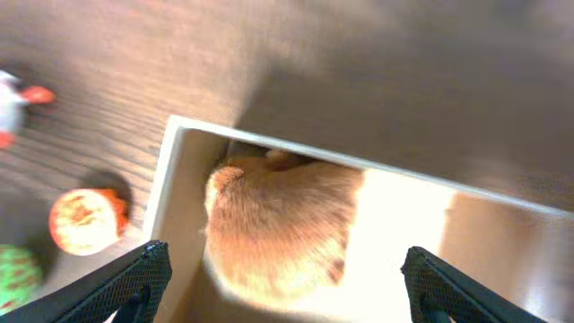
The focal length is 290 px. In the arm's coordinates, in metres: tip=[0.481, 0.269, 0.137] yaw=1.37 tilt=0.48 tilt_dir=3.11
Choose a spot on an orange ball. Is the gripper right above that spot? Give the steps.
Orange ball: pixel (85, 220)
Spot straight below the gripper: (294, 230)
Offset right in the image ≈ -0.166 m
Offset up in the image ≈ -0.006 m (measured in the arm's xy plane; from this camera angle, the point appears above the landing spot)
Image right, in the arm's axes = (cos(yaw), sin(yaw)) = (cos(1.37), sin(1.37)) = (0.199, 0.980)
Image up, in the arm's axes = (-sin(yaw), cos(yaw)) = (-0.980, 0.199)
Move = offset right · image right + offset up · image up = -0.166 · (0.199, 0.980) + (-0.006) · (-0.980, 0.199) = (-0.027, -0.164) m
Target = tip + move = (0.481, 0.269) + (-0.027, -0.164) = (0.454, 0.105) m
Distance to move = √((-0.027)² + (-0.164)²) = 0.166 m
Lined up (within 0.02 m)? 0.166 ≥ 0.02, so no
